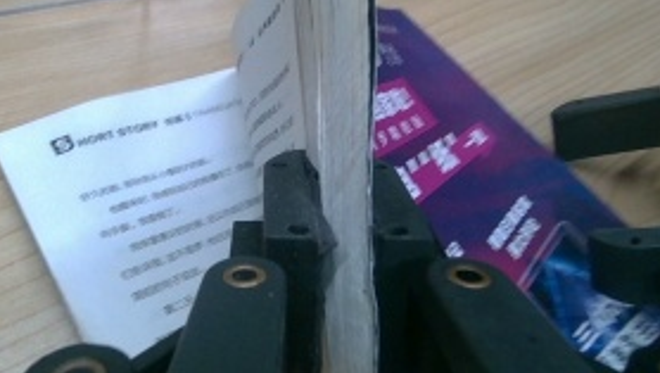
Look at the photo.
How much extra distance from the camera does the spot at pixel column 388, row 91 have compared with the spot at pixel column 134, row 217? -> The spot at pixel column 388, row 91 sits 2.3 in further back.
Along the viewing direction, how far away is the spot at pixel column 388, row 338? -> The depth is 3.2 in.
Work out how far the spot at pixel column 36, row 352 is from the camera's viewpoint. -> Somewhere near 4.8 in.
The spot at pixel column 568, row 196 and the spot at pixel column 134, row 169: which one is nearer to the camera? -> the spot at pixel column 134, row 169
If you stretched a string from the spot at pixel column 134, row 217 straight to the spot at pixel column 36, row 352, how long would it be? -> Best guess: 1.7 in.
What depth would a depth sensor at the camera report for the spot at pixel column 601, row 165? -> It's 9.4 in away.
